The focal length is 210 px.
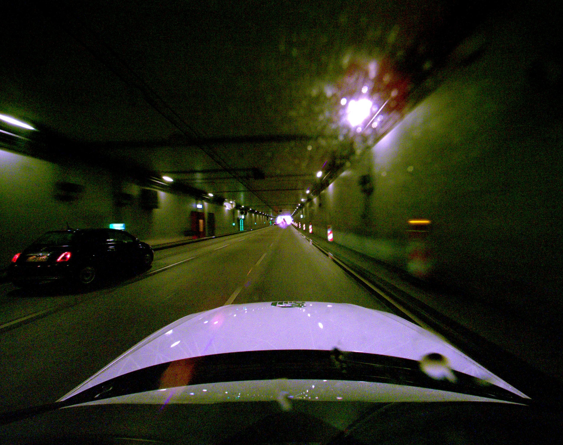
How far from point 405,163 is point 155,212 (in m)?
15.5

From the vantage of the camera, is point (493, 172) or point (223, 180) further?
point (223, 180)

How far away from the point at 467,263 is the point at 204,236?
21.6 metres

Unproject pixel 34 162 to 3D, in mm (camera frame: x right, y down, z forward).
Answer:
(-9240, -2117, 7751)

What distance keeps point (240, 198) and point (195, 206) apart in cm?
950

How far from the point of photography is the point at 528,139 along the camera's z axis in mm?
2777

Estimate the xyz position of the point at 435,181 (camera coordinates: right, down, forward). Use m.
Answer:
(3.24, -0.85, 4.57)

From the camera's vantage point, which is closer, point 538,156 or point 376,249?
point 538,156

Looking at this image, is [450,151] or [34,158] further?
[34,158]

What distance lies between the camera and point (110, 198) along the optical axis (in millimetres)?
11040

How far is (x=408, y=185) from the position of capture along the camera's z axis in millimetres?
5552

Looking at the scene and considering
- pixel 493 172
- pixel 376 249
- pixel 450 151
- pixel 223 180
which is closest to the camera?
pixel 493 172

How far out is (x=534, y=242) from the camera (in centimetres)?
275

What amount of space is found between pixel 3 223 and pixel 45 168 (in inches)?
94.6

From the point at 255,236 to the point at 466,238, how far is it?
69.8ft

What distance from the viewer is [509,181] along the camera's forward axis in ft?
9.98

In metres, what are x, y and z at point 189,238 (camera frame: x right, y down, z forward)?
(-9.06, 1.56, 19.81)

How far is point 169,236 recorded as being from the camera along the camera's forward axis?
54.3 feet

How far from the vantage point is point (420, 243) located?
463 cm

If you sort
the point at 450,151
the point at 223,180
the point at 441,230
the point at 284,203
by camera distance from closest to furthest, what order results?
the point at 450,151 → the point at 441,230 → the point at 223,180 → the point at 284,203

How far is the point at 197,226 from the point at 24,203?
13455 millimetres

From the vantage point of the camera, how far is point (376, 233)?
755 cm

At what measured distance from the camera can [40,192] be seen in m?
7.96
